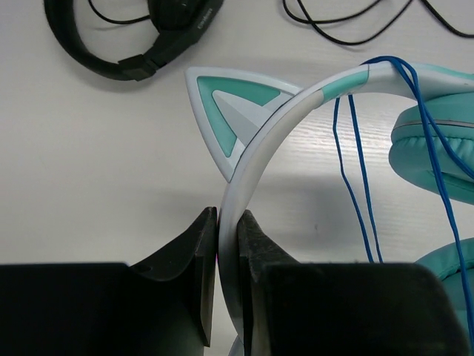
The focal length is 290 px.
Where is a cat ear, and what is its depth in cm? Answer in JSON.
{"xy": [232, 100], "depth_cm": 13.1}
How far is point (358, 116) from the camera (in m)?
0.294
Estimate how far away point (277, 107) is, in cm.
13.1
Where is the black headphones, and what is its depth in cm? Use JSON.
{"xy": [181, 21], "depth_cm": 26.2}
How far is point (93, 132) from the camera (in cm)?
30.9
